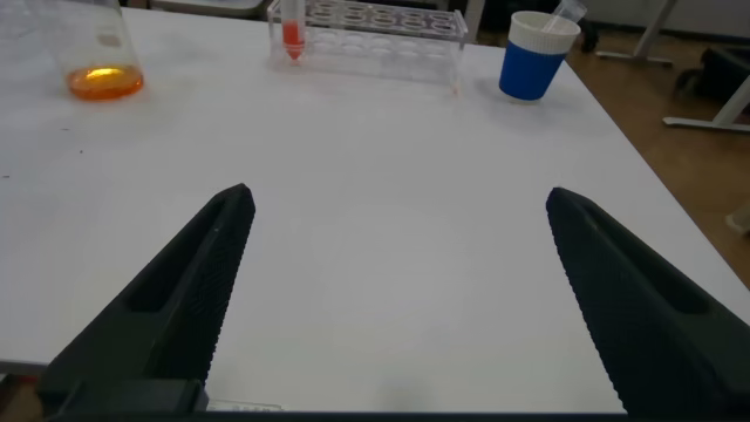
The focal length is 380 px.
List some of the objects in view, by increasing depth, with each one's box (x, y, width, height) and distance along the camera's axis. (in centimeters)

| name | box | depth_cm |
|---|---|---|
| blue paper cup | [499, 12, 81, 89] | 43.6 |
| red liquid tube | [280, 0, 26, 62] | 47.3 |
| clear plastic tube rack | [267, 0, 201, 87] | 47.8 |

